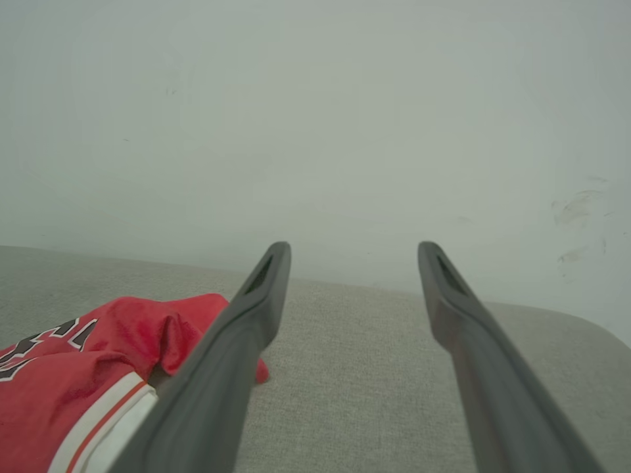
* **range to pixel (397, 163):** 55 cm.
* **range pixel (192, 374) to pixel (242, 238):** 61 cm.
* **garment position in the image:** (30, 395)
